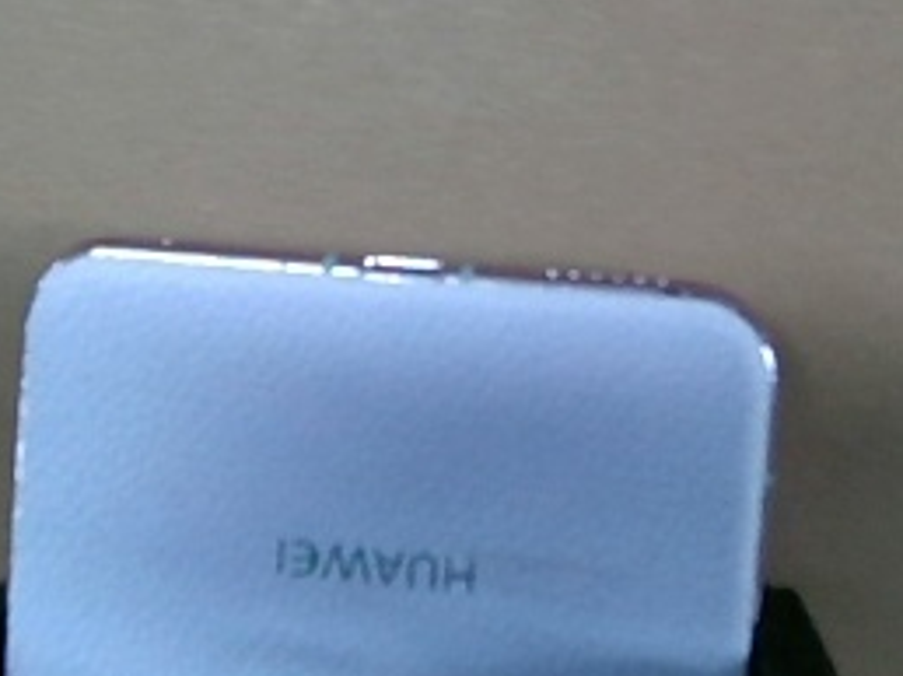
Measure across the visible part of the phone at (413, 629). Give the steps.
True span: about 7.1 cm
Opposite edges: (7, 607), (748, 648)
Span in the image = sqrt((748 - 7)^2 + (648 - 607)^2) = 742 px
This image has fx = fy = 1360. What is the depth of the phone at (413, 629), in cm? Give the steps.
Distance = focal length * true span / span in the image = 1360 * 7.1 / 742 = 13.0 cm
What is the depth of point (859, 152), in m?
0.147
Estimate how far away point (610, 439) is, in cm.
12.8
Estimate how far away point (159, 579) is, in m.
0.129
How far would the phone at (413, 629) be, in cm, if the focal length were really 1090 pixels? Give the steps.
Distance = focal length * true span / span in the image = 1090 * 7.1 / 742 = 10.4 cm
